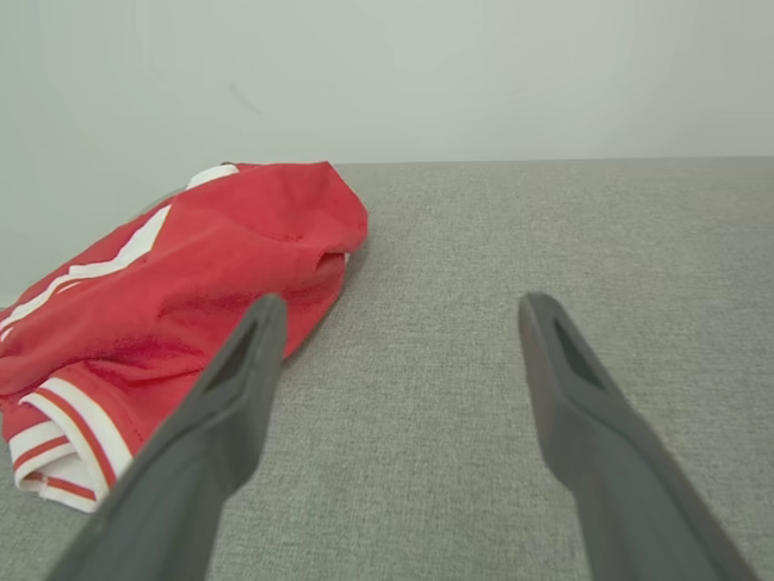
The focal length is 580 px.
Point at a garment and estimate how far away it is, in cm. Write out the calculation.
Location: (85, 362)
Edge pixels: (5, 437), (351, 191)
Size in the image = √((351 - 5)² + (437 - 191)²) = 425 px
Real size ≈ 19.9 cm
Depth = focal length · real size / size in the image = 580 · 19.9 / 425 = 27.2 cm
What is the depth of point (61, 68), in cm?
67.5
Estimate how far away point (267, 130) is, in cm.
67.4
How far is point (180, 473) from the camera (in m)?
0.07
